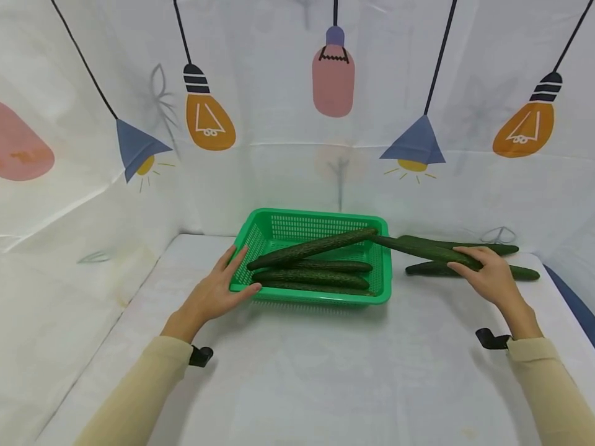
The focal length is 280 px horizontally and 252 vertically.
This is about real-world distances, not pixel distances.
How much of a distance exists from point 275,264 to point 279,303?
98mm

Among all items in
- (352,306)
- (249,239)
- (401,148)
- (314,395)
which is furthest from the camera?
(249,239)

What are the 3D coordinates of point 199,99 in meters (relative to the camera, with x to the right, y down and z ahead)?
(-0.179, -0.252, 0.552)

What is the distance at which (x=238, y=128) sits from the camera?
0.581 meters

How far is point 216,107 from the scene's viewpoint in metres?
0.556

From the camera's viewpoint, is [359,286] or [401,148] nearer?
[401,148]

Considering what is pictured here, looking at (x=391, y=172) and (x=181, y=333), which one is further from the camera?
(x=391, y=172)

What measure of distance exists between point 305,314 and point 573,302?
2.036ft

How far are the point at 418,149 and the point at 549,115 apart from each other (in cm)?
23.6

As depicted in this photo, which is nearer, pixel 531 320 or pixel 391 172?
pixel 531 320

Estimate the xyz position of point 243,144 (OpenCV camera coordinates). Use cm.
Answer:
(-11.2, -18.1, 61.3)

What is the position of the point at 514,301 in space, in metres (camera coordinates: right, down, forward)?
(0.363, 0.147, 0.433)

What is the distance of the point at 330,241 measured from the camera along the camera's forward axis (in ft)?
2.250

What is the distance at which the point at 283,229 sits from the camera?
78.7 cm

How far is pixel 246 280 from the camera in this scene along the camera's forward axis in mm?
667

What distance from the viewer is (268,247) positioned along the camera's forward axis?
30.97 inches

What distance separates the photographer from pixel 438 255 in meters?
0.546

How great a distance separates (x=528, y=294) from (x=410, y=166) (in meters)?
0.427

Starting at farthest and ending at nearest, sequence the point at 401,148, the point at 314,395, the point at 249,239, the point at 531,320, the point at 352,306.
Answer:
the point at 249,239
the point at 352,306
the point at 401,148
the point at 314,395
the point at 531,320

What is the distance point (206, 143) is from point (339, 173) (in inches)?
11.37

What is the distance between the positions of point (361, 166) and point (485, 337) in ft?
1.449

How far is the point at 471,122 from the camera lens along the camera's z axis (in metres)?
0.505

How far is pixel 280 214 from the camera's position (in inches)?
29.63
